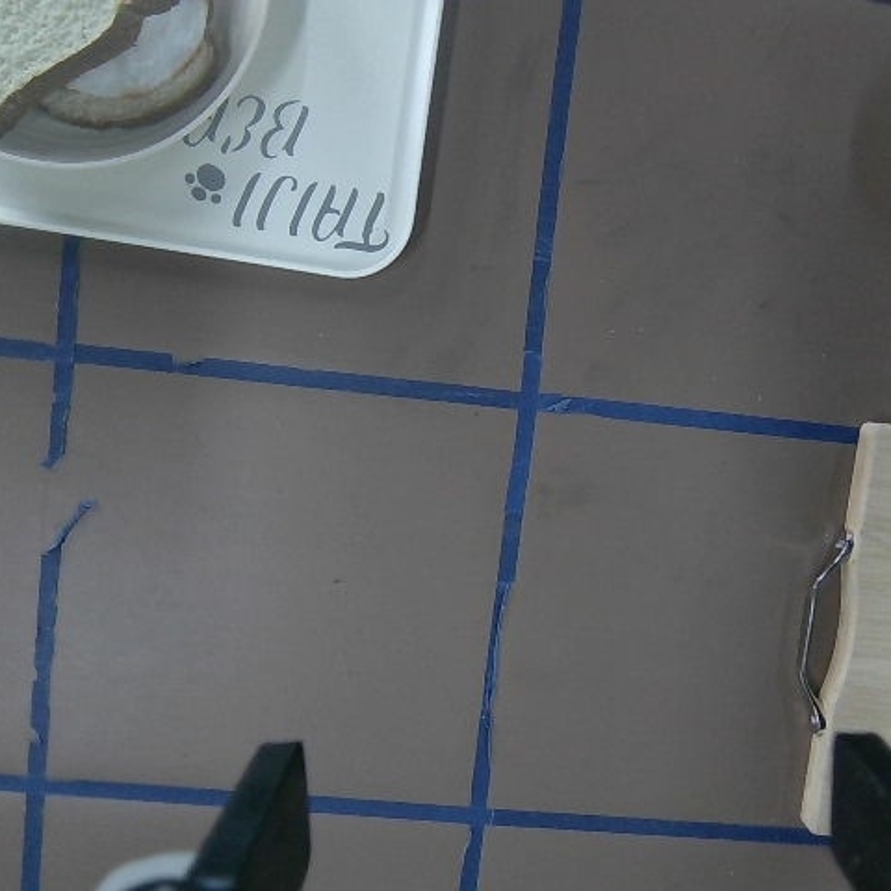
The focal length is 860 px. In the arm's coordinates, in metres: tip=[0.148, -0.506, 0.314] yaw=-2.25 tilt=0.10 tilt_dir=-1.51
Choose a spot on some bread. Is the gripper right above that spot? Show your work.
Bread: at (10, 51)
Spot straight below the gripper: (479, 528)
Gap right in the picture ~ -0.218 m
Gap up in the picture ~ 0.239 m
Picture right, in the arm's axes = (cos(yaw), sin(yaw)) = (cos(-2.25), sin(-2.25)) = (-0.628, -0.778)
Picture up, in the arm's axes = (-sin(yaw), cos(yaw)) = (0.778, -0.628)
Move = gap right * picture right + gap up * picture up = -0.218 * (-0.628, -0.778) + 0.239 * (0.778, -0.628) = (0.323, 0.020) m
Target = tip + move = (0.148, -0.506) + (0.323, 0.020) = (0.471, -0.486) m
Distance to move = sqrt(0.323**2 + 0.020**2) = 0.324 m
Lined up (within 0.02 m)? 0.324 >= 0.02, so no
